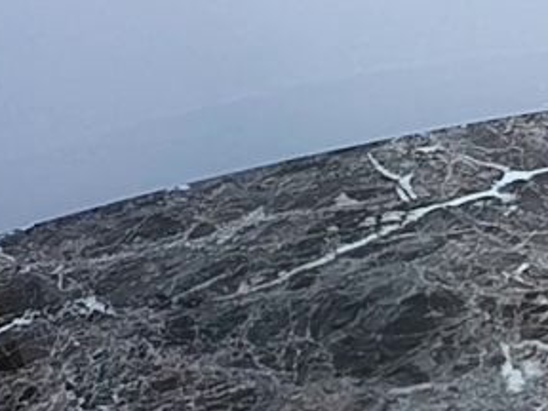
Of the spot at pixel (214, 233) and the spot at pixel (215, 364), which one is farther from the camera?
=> the spot at pixel (214, 233)
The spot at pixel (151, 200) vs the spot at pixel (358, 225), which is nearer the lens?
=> the spot at pixel (358, 225)
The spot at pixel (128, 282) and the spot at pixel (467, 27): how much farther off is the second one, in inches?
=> 4 in
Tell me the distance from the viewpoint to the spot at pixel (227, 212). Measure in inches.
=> 16 in
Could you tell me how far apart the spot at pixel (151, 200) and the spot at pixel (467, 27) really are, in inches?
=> 10 in
